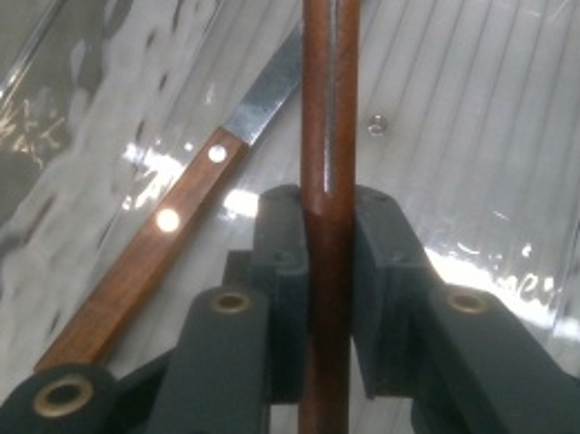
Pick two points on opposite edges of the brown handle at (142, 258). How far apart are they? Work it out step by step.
Physical size: about 1.5 cm
Edges: (127, 246), (164, 274)
Apparent size = sqrt((164 - 127)^2 + (274 - 246)^2) = 46 px
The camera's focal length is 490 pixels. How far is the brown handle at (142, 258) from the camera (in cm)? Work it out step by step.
Depth = focal length * physical size / apparent size = 490 * 1.5 / 46 = 16.0 cm
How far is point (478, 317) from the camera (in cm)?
6.3
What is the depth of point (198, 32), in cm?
17.8
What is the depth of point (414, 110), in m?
0.179
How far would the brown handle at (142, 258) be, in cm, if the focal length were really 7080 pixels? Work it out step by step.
Depth = focal length * physical size / apparent size = 7080 * 1.5 / 46 = 230.9 cm
